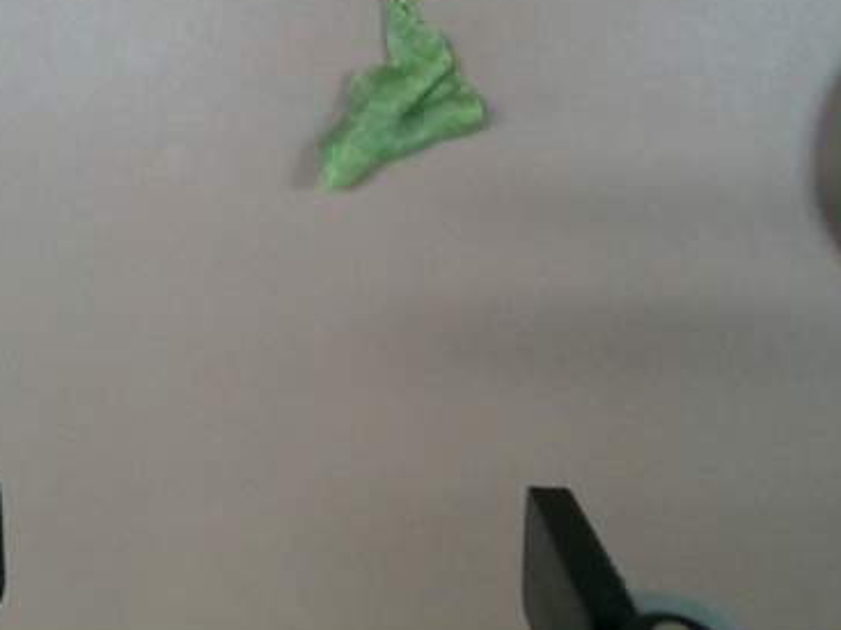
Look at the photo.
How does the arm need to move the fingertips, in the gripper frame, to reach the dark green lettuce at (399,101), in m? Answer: right 0.058 m, up 0.086 m and forward 0.394 m
